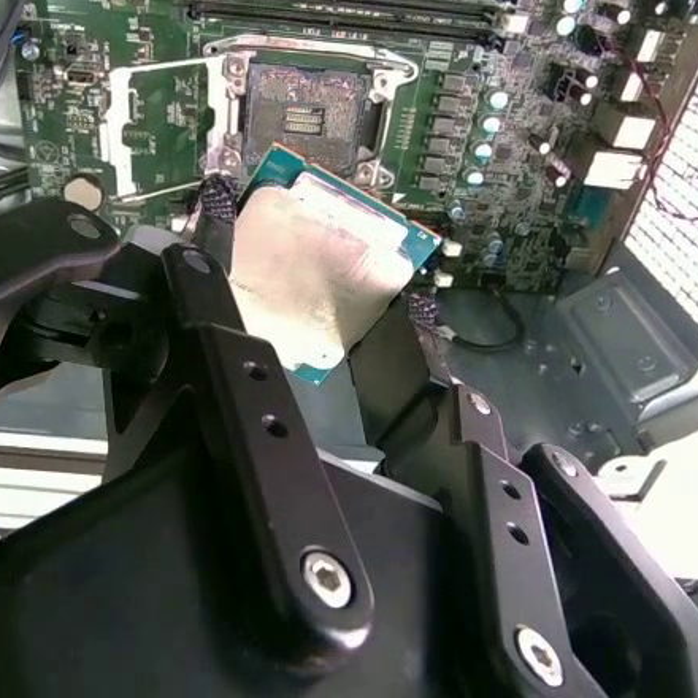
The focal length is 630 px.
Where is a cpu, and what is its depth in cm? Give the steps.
Position in the image: (318, 276)
Opposite edges: (234, 226), (381, 314)
Apparent size = sqrt((381 - 234)**2 + (314 - 226)**2) = 171 px
Real size ~ 4.0 cm
Distance from the camera = focal length * real size / apparent size = 630 * 4.0 / 171 = 14.7 cm
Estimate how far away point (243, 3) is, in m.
0.28
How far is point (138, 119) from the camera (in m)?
0.32
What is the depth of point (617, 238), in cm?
31.2
